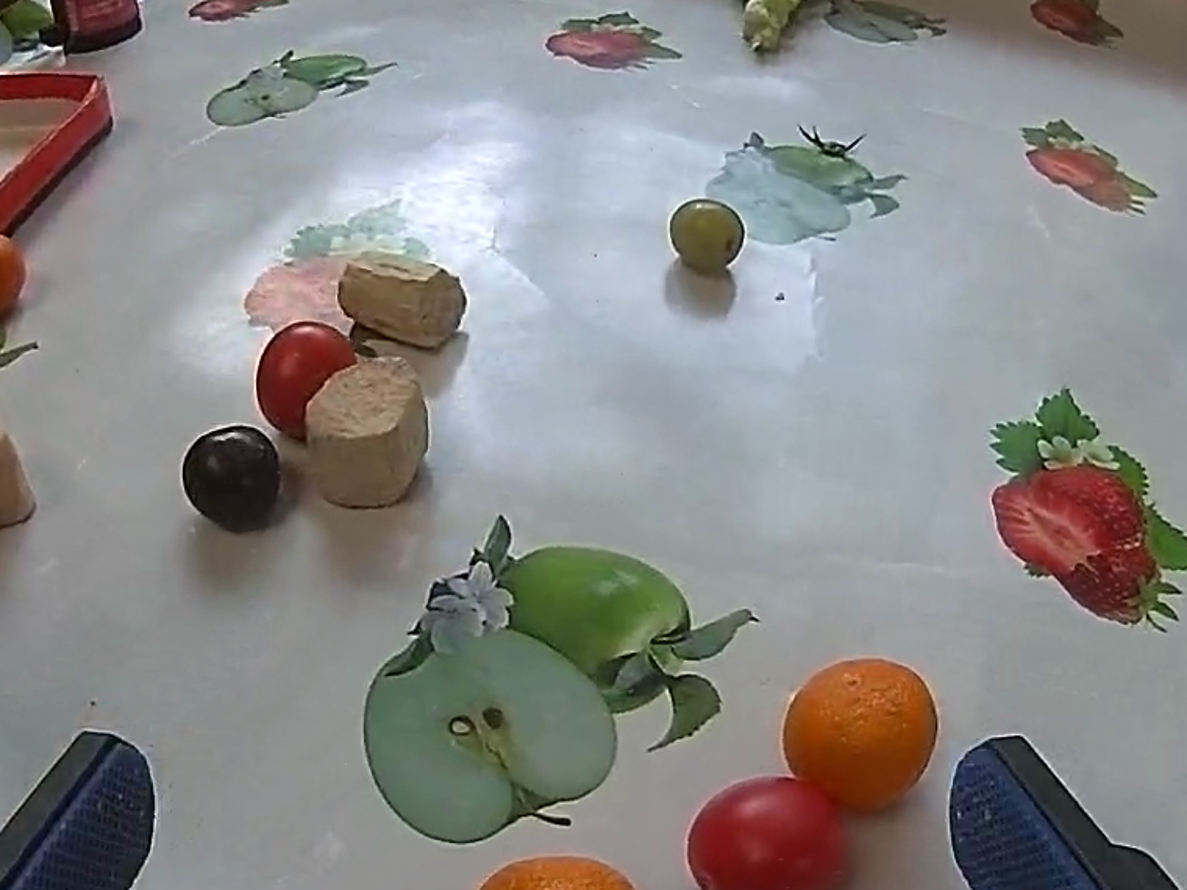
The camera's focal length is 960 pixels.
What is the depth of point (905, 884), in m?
0.190
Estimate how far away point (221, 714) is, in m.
0.222
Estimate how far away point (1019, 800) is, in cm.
9.2
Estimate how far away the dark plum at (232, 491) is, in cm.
26.7
